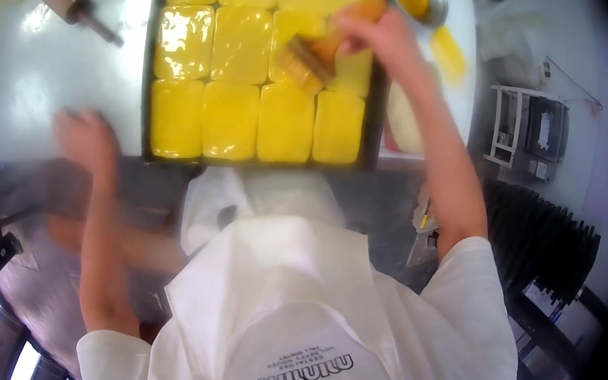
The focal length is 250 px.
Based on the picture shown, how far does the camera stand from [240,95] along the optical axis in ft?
1.206

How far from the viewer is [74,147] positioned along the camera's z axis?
0.275 meters

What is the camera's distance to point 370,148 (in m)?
0.434

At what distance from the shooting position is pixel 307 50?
34.1 centimetres

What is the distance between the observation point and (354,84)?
0.405 meters

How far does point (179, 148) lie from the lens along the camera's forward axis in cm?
37.0

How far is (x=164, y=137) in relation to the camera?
13.91 inches

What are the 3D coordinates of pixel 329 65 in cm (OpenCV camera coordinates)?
(4.4, -19.1, 34.1)

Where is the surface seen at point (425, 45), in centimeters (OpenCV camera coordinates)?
(33.5, -36.0, 49.9)

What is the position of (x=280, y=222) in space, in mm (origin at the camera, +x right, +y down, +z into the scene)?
(-30, 42, 314)

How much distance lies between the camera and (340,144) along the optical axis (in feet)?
1.458

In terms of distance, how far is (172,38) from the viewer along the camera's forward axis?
295mm
